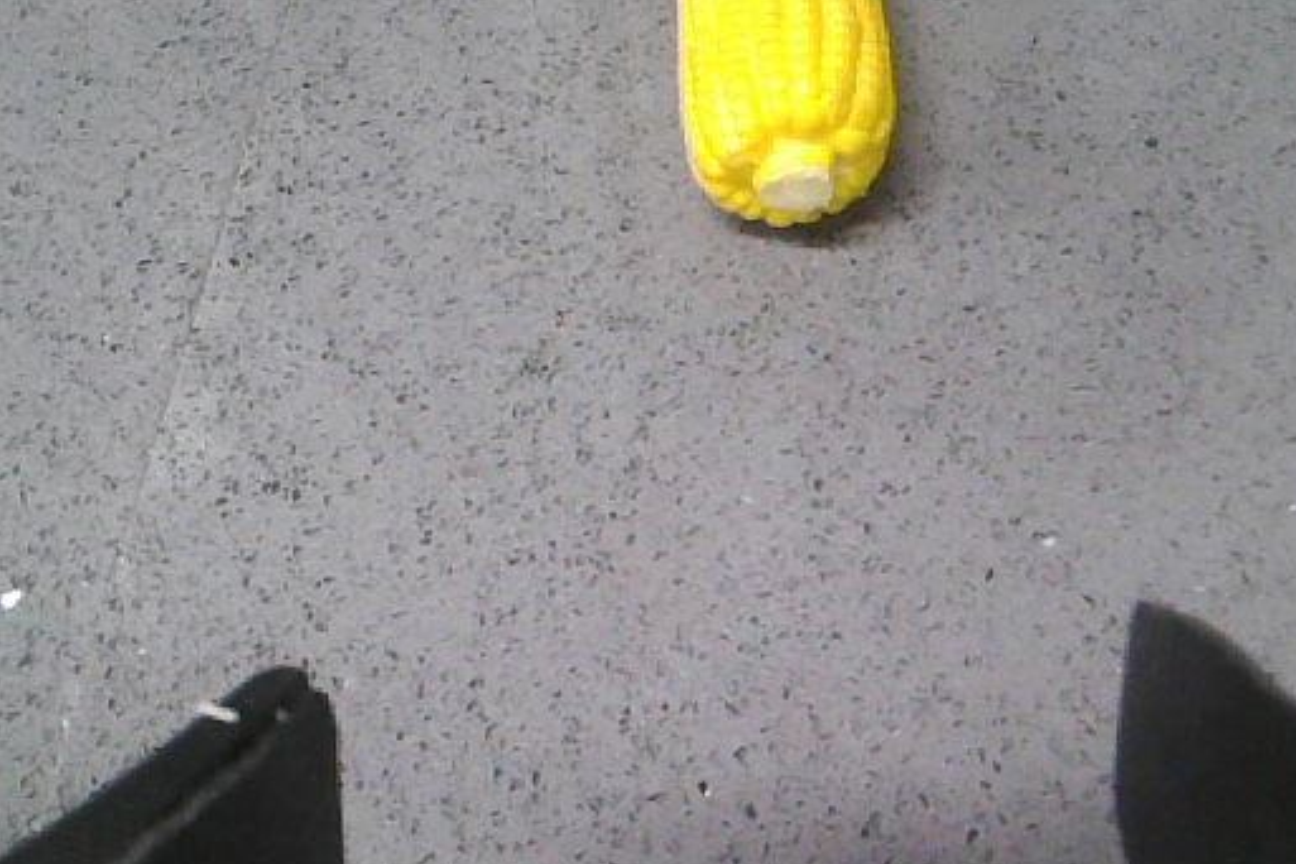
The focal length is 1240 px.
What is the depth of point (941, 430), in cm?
28.1
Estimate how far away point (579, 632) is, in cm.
25.8
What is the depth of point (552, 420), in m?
0.285
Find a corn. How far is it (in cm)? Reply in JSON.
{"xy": [784, 16], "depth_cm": 28.8}
